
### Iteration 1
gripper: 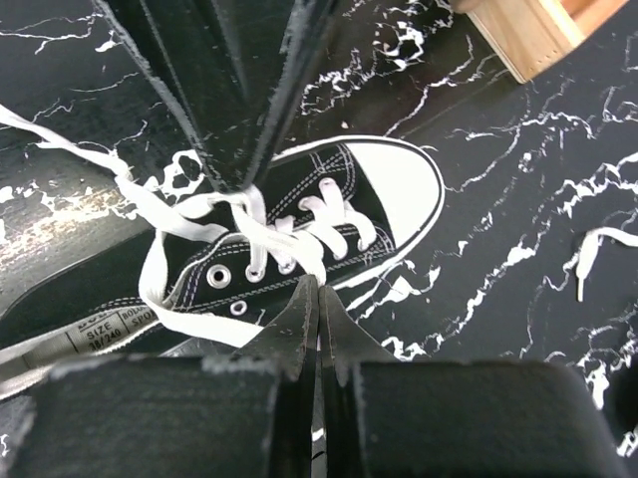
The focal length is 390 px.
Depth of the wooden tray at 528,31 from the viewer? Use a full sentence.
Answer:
The depth of the wooden tray at 528,31 is 11.9 inches.
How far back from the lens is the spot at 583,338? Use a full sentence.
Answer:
The depth of the spot at 583,338 is 12.3 inches.

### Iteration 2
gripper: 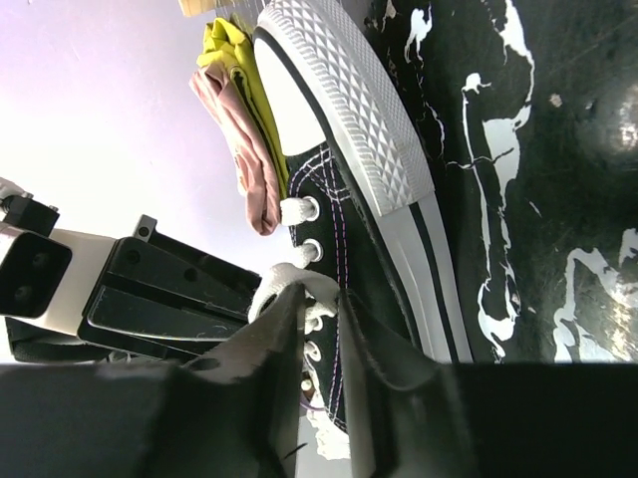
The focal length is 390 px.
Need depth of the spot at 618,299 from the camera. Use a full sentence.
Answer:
Measured from the camera, the spot at 618,299 is 3.5 inches away.
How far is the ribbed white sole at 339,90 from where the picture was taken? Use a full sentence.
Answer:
The depth of the ribbed white sole at 339,90 is 4.9 inches.
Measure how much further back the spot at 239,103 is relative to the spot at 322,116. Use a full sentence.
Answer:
The additional distance from the camera to the spot at 239,103, beyond the spot at 322,116, is 11.7 inches.
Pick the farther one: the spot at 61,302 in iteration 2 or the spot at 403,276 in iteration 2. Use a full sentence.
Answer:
Checking the spot at 61,302 in iteration 2 against the spot at 403,276 in iteration 2, the farther from the camera turns out to be the spot at 61,302 in iteration 2.
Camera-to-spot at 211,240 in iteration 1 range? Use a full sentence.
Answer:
From the lens, the spot at 211,240 in iteration 1 is about 7.0 inches away.
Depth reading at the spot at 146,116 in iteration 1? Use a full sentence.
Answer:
The depth of the spot at 146,116 in iteration 1 is 9.3 inches.
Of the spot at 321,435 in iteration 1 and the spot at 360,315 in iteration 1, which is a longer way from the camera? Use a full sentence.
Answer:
In terms of distance to the camera, between the spot at 321,435 in iteration 1 and the spot at 360,315 in iteration 1 the larger belongs to the spot at 360,315 in iteration 1.
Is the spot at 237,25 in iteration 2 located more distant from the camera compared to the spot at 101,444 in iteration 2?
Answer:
yes
